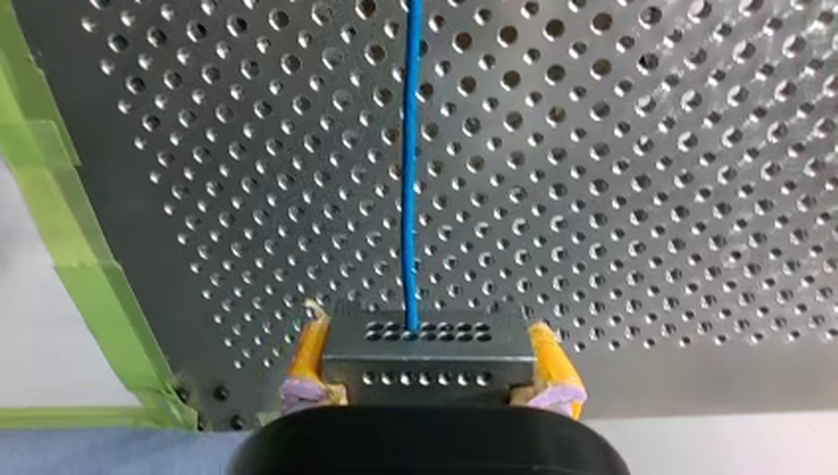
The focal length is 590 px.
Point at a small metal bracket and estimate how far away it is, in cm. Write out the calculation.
Location: (451, 365)
Opposite edges: (325, 353), (532, 356)
Size in pixels = sqrt((532 - 325)^2 + (356 - 353)^2) = 207 px
Real size: about 4.0 cm
Depth = focal length * real size / size in pixels = 590 * 4.0 / 207 = 11.4 cm
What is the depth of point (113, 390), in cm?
43.1
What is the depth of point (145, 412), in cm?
44.4
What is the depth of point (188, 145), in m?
0.307
